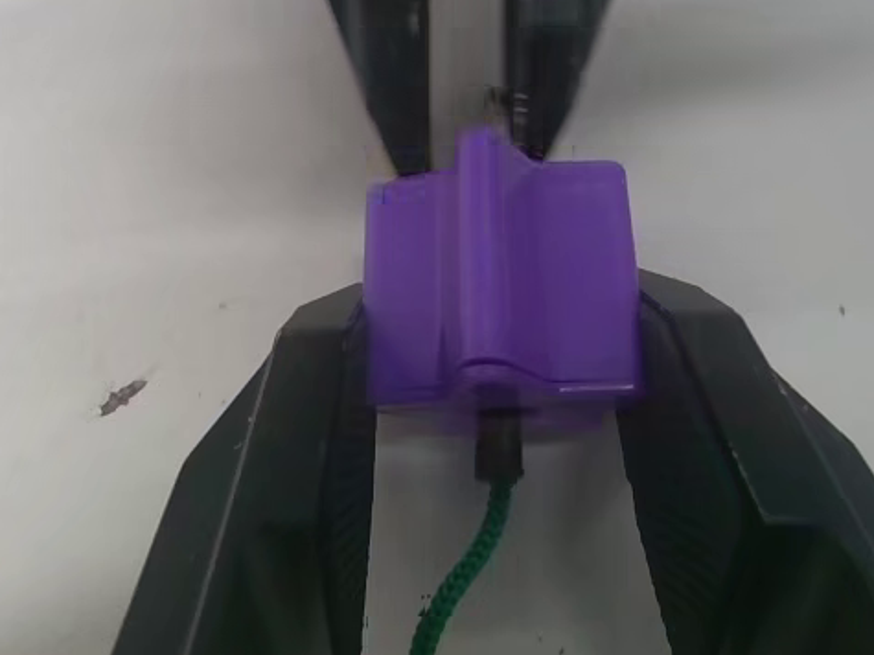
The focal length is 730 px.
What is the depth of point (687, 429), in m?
0.067
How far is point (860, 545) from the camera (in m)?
0.057
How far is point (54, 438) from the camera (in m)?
0.103
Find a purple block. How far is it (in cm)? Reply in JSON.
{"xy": [501, 269], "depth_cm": 7.7}
